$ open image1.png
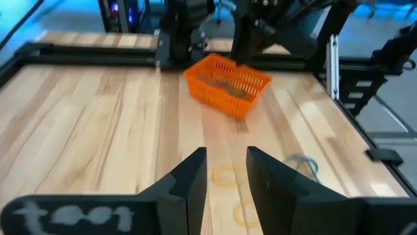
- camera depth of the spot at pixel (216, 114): 0.430 m
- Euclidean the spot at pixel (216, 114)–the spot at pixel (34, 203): 0.398 m
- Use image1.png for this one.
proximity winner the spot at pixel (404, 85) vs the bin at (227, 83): the bin at (227, 83)
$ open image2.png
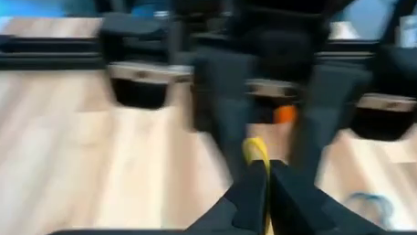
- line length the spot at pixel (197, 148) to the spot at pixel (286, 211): 0.335 m
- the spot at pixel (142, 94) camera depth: 0.190 m
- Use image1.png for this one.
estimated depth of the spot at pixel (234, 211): 0.291 m
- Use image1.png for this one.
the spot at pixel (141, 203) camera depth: 0.035 m
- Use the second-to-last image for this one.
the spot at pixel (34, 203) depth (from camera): 0.035 m
